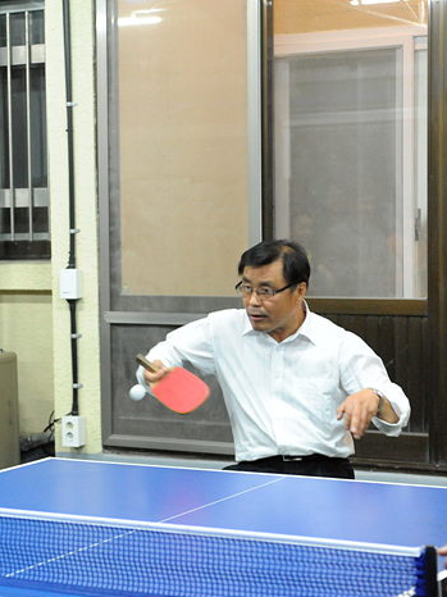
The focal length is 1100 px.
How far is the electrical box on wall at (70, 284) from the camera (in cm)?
576.6
